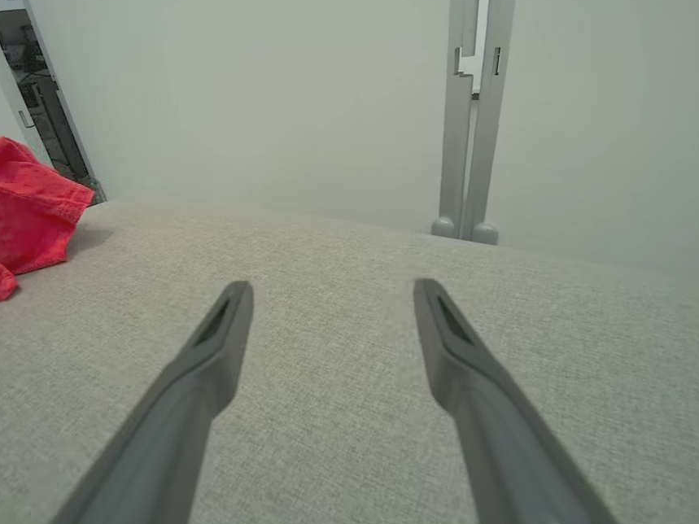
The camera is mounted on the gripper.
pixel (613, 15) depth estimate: 48.7 centimeters
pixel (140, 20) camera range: 76.0 centimeters
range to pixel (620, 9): 48.1 centimeters
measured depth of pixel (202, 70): 76.2 centimeters
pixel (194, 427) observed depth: 6.9 centimeters
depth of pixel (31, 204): 36.6 centimeters
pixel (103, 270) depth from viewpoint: 36.5 centimeters
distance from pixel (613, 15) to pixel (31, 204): 68.1 centimeters
